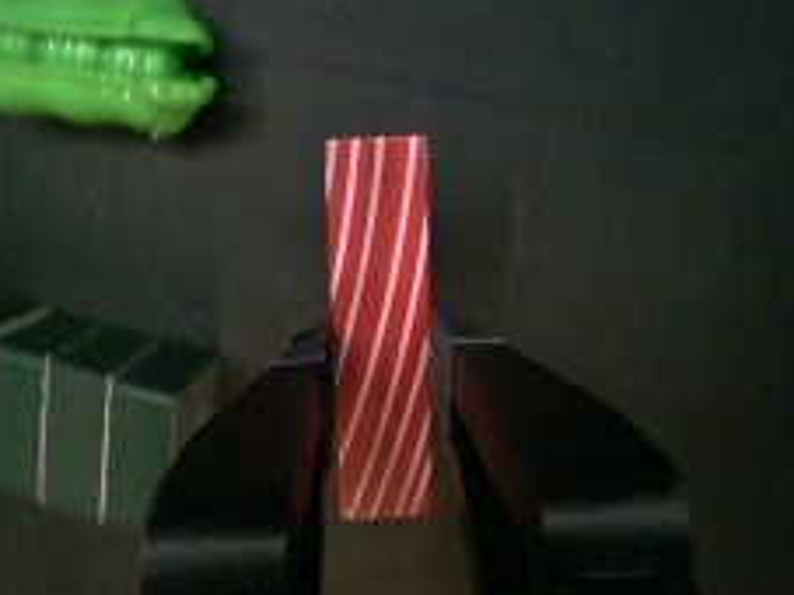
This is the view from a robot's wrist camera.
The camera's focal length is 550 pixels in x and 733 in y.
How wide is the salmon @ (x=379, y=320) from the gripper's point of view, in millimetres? around 23 millimetres
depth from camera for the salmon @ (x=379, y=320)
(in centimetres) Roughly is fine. around 13 centimetres
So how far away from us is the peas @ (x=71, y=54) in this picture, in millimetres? around 170 millimetres
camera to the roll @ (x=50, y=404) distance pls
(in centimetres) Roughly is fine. around 17 centimetres
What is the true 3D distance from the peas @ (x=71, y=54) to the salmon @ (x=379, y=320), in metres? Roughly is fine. around 0.12 metres
